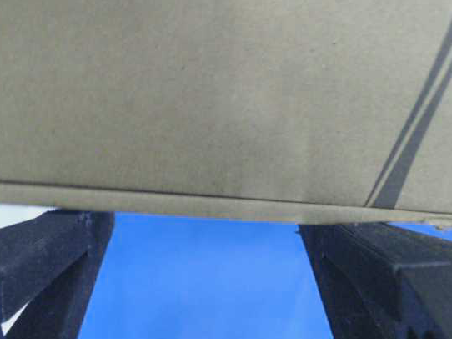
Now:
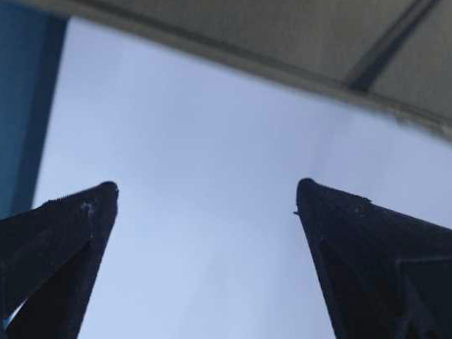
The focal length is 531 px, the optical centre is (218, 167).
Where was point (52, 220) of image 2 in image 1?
on the gripper
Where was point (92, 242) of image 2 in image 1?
on the gripper
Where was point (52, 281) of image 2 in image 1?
on the gripper
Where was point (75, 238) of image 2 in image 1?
on the gripper
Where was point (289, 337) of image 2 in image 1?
out of view
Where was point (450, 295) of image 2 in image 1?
on the gripper
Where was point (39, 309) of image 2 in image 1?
on the gripper
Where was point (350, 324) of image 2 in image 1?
on the gripper
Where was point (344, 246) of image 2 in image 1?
on the gripper
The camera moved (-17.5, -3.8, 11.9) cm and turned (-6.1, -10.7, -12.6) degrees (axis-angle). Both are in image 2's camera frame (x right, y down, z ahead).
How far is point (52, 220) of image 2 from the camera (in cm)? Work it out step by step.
Same point in image 1: it moves with the camera, so can't triangulate
Estimated depth ~ 12.4 cm
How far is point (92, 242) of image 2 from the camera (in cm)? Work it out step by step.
Same point in image 1: it moves with the camera, so can't triangulate
Estimated depth ~ 14.5 cm
